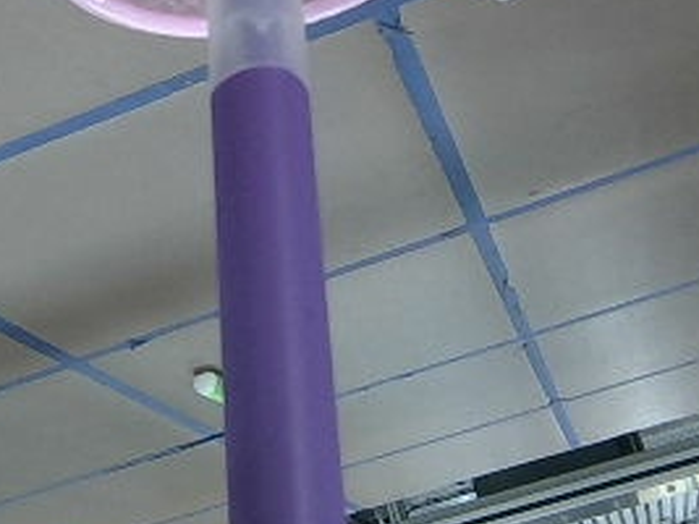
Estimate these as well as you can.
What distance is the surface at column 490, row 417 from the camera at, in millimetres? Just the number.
1084

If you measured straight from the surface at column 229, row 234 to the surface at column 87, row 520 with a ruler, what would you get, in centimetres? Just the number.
94.7

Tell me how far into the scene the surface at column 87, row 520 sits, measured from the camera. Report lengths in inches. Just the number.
41.9

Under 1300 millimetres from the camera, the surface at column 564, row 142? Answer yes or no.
yes

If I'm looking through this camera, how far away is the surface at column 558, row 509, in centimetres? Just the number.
187.2

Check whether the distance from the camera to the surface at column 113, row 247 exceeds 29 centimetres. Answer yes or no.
yes

